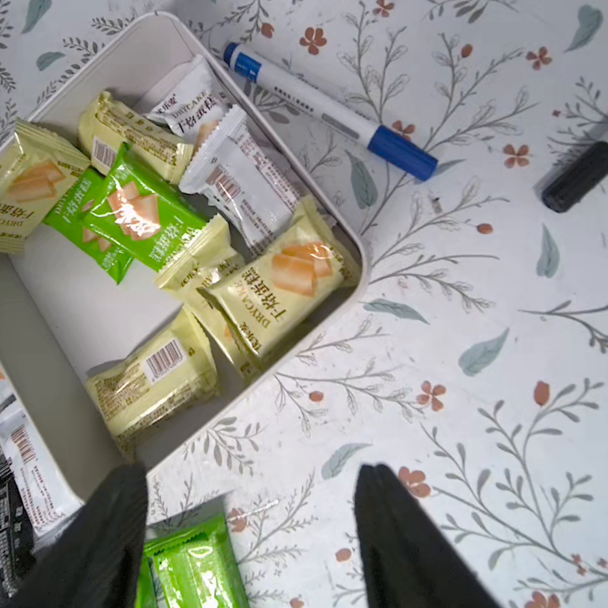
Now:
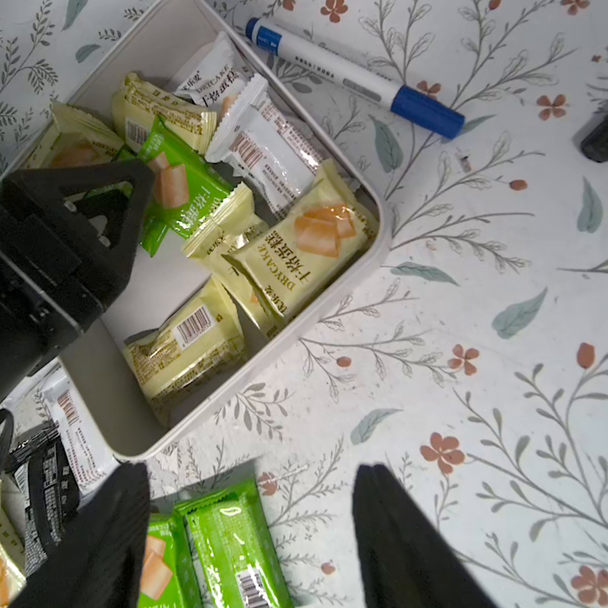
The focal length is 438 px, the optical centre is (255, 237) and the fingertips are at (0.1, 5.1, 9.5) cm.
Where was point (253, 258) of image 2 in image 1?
[229, 293]
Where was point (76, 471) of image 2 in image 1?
[31, 512]
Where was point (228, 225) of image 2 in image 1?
[203, 256]
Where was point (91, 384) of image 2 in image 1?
[50, 417]
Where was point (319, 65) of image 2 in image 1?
[298, 97]
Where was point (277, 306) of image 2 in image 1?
[251, 343]
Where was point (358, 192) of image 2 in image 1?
[335, 229]
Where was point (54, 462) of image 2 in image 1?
[6, 504]
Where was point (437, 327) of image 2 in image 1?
[407, 364]
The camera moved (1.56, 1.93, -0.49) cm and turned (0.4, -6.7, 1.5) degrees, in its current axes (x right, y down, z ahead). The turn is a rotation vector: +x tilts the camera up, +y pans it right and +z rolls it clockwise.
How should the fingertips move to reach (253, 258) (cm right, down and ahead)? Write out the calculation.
Match in image 1: (229, 293)
Lens distortion: small
With the camera's turn undone = (229, 293) rotated by (-0.4, 6.7, -1.5) degrees = (282, 296)
Shift in y = 296 − 258 = 38 px
Pixels from centre = 296 − 237 = 59 px
Depth = (focal length × move down − pixels from centre × move ahead) / shift = (438 × 1.93 − 59 × (-0.49)) / 38 = (845.34 − (-28.91)) / 38 = 874.25 / 38 = 23.0 cm
Right of the camera = (x − centre x) × depth / focal length = (253 − 255) × 23.0 / 438 = -0.1 cm
Down from the camera = (y − centre y) × depth / focal length = (258 − 237) × 23.0 / 438 = 1.1 cm
From the fingertips = (right, down, depth) − fingertips = (-0.1, 1.1, 23.0) − (0.1, 5.1, 9.5) = (-0.2, -4.0, 13.5) cm
Would the fingertips close on that exact spot? no
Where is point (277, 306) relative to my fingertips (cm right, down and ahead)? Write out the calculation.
Match in image 1: (251, 343)
Lens distortion: small
With the camera's turn undone = (251, 343) rotated by (-0.4, 6.7, -1.5) degrees = (305, 346)
Shift in y = 346 − 306 = 40 px
Pixels from centre = 346 − 237 = 109 px
Depth = (focal length × move down − pixels from centre × move ahead) / shift = (438 × 1.93 − 109 × (-0.49)) / 40 = (845.34 − (-53.41)) / 40 = 898.75 / 40 = 22.5 cm
Right of the camera ≈ 1.1 cm
Down from the camera ≈ 3.3 cm
From the fingertips = (right, down, depth) − fingertips = (1.1, 3.3, 22.5) − (0.1, 5.1, 9.5) = (1.0, -1.8, 13.0) cm
Would the fingertips close on that exact spot? no
